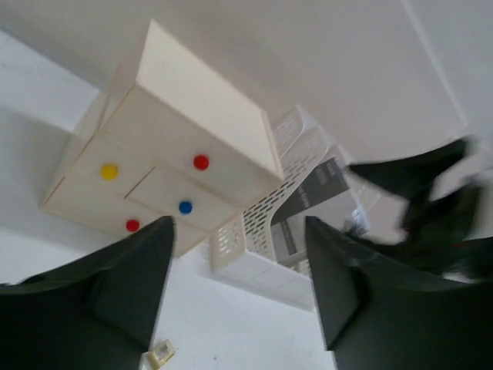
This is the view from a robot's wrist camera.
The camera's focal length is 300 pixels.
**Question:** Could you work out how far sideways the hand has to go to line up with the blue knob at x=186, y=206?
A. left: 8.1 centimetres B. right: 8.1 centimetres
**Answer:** A

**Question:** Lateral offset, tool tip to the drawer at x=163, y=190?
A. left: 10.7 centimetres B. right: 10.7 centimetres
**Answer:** A

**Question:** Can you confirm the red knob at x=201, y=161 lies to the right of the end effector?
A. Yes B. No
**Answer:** B

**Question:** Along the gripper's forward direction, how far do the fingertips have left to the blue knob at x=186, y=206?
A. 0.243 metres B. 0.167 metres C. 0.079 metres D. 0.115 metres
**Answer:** B

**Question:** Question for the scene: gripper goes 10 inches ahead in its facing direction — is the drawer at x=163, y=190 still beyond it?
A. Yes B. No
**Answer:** B

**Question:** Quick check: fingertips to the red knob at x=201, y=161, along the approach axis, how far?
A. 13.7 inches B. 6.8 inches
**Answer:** B

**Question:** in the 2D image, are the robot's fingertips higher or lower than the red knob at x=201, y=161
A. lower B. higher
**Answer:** A

